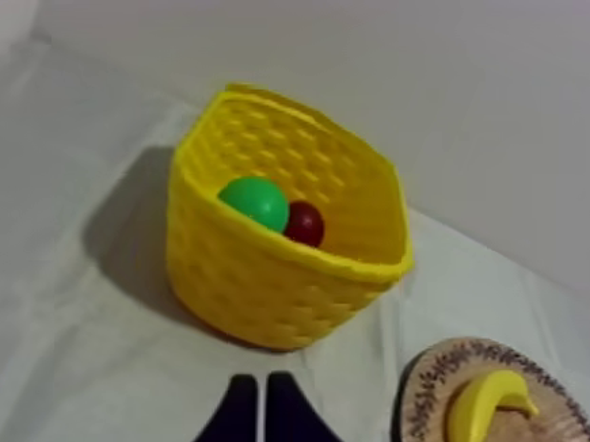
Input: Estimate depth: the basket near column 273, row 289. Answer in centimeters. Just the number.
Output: 35.9
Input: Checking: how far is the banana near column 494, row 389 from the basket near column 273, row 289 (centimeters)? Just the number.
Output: 24.5
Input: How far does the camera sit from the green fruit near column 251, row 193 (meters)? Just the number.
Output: 0.412
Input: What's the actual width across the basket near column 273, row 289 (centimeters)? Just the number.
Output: 17.6
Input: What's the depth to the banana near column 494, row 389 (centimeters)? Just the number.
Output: 43.6
